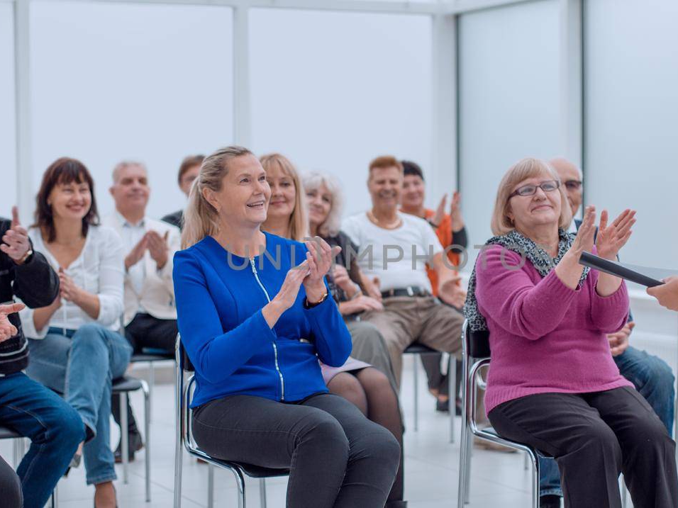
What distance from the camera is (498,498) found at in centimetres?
366

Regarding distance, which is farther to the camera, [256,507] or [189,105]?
[189,105]

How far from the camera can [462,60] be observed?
6629mm

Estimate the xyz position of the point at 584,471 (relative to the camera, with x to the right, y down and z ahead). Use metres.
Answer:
(0.57, 0.50, 2.50)

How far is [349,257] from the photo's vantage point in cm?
425

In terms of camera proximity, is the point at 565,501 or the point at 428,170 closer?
the point at 565,501

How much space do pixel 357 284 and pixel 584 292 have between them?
165 centimetres

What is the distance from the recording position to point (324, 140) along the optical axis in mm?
6518

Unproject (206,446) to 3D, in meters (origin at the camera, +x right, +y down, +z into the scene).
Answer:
(-0.31, 0.45, 2.58)

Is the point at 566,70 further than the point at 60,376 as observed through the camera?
Yes

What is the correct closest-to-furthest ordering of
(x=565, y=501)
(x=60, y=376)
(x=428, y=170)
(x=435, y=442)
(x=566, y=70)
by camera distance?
(x=565, y=501)
(x=60, y=376)
(x=435, y=442)
(x=566, y=70)
(x=428, y=170)

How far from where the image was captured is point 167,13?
20.0ft

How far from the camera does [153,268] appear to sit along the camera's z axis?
4279 mm

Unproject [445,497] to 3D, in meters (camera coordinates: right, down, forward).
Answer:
(0.36, 0.83, 3.68)

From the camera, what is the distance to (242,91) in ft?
20.5

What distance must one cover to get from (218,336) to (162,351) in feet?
5.33

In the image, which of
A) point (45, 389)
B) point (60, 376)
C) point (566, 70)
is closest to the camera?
point (45, 389)

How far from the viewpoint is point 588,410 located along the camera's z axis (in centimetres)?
263

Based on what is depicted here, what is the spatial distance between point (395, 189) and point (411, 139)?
210 cm

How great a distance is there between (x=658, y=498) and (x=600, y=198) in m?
3.27

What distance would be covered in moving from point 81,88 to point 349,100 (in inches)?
61.9

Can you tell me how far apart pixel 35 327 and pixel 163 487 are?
740mm

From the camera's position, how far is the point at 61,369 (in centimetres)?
363
